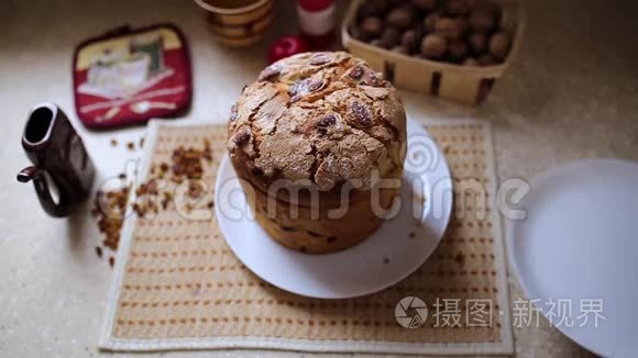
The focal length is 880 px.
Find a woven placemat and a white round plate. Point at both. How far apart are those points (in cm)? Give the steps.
Woven placemat: pixel (264, 315), depth ≈ 91.7 cm
White round plate: pixel (361, 257), depth ≈ 91.3 cm
Difference across the image ≈ 11.8 cm
Depth difference = 91.7 - 91.3 = 0.4 cm
Straight-line distance = sqrt(difference across the image^2 + depth difference^2) = sqrt(11.8^2 + 0.4^2) = 11.8 cm
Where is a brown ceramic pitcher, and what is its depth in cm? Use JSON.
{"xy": [56, 160], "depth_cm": 94.4}
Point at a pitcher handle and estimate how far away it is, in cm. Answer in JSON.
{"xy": [44, 192], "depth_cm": 94.7}
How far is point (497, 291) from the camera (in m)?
0.92
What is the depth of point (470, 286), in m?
0.92
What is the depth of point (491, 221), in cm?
96.5
